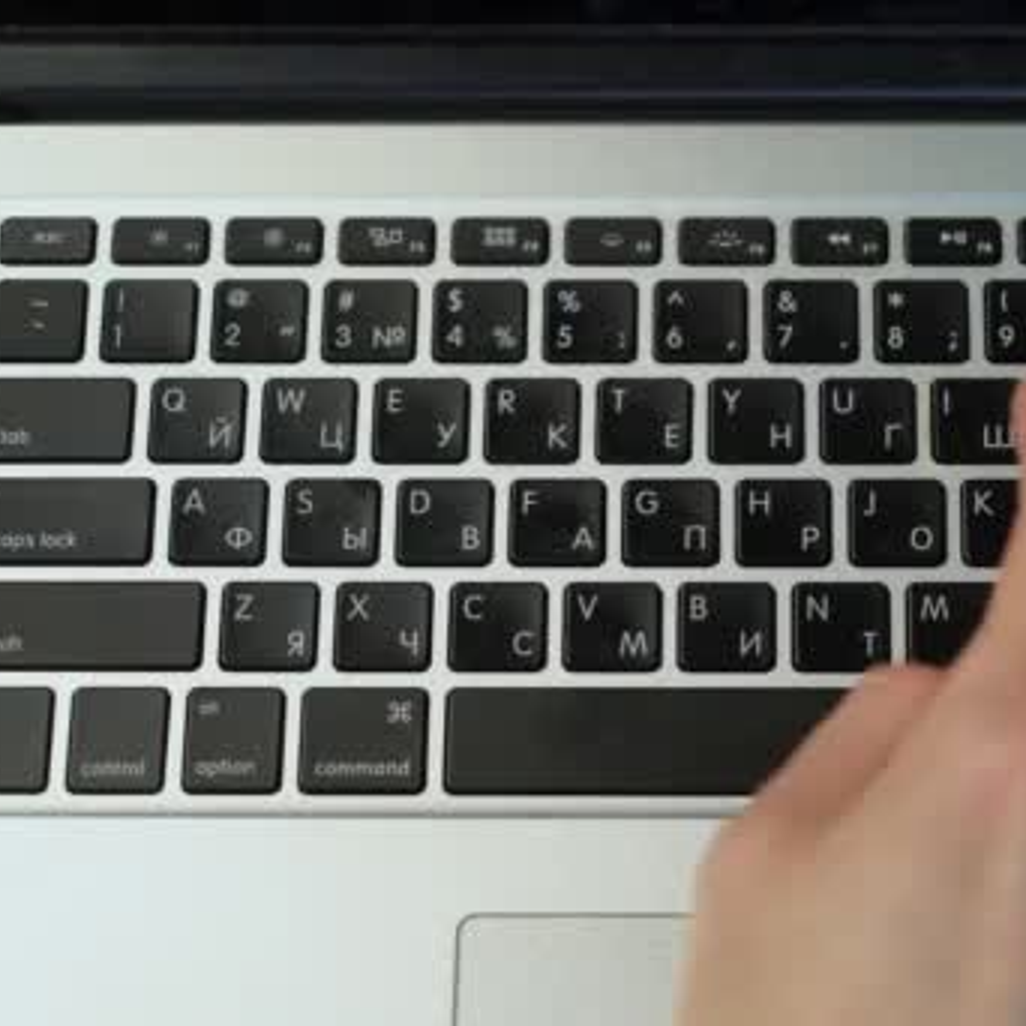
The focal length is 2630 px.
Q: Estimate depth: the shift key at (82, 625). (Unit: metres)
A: That's 0.435 m.
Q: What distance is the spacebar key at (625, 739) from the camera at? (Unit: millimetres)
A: The depth is 432 mm.
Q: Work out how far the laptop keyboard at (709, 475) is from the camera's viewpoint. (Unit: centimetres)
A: That's 44.0 cm.
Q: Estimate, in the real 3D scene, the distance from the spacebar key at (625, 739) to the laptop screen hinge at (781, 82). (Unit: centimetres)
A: I'd say 11.8 cm.
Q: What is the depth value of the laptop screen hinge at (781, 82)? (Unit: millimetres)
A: Close to 458 mm.
